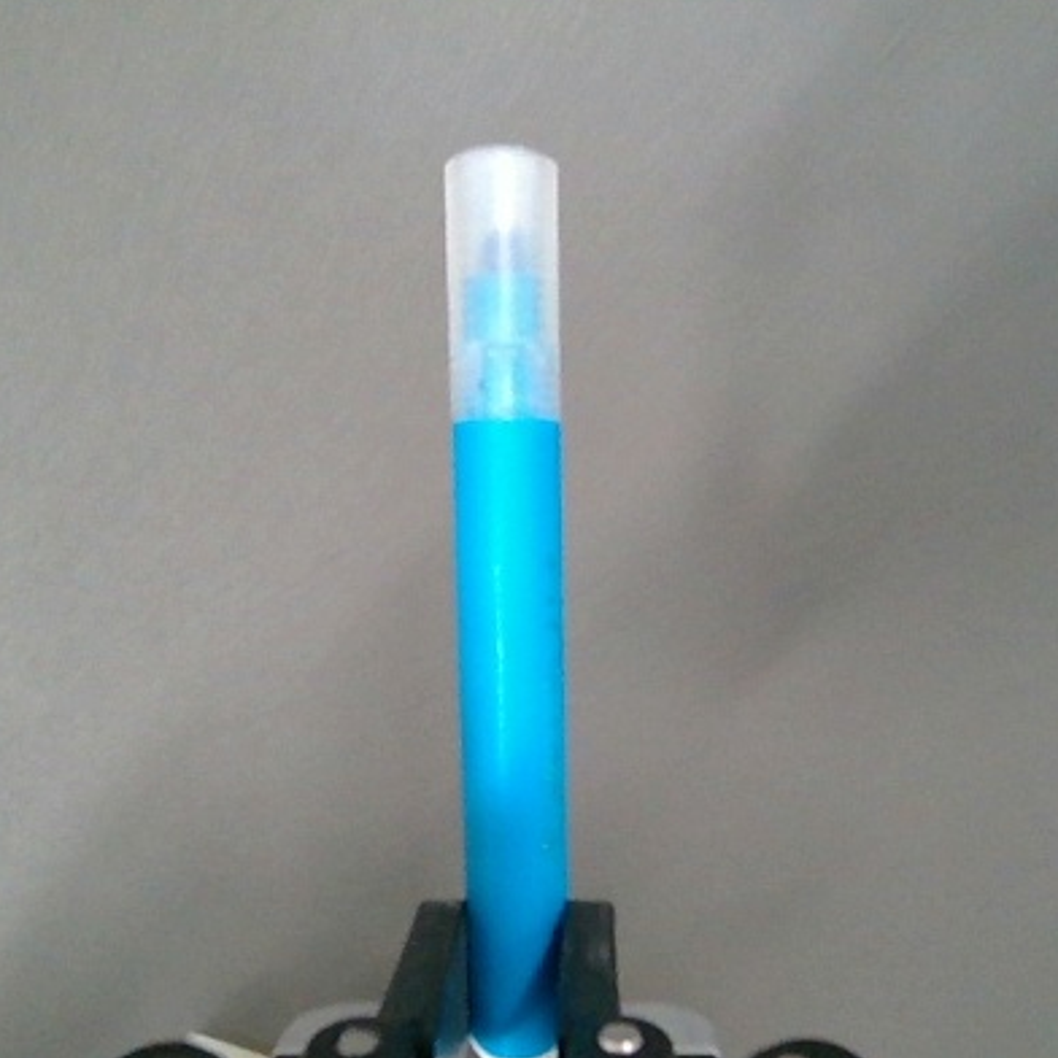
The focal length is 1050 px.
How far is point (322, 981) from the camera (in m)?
0.306
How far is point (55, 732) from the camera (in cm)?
28.2
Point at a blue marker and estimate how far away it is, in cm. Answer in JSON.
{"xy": [503, 190], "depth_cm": 13.3}
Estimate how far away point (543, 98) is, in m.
0.271
